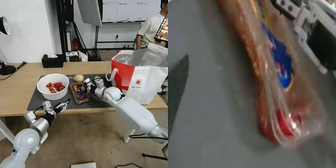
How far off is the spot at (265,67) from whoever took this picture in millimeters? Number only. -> 223
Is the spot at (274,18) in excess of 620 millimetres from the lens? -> no
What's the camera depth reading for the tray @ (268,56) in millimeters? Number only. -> 227
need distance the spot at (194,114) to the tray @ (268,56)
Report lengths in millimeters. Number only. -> 87
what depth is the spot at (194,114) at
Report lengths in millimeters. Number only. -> 178
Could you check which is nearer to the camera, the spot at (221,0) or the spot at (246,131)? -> spot at (246,131)
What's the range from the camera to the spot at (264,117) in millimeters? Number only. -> 224
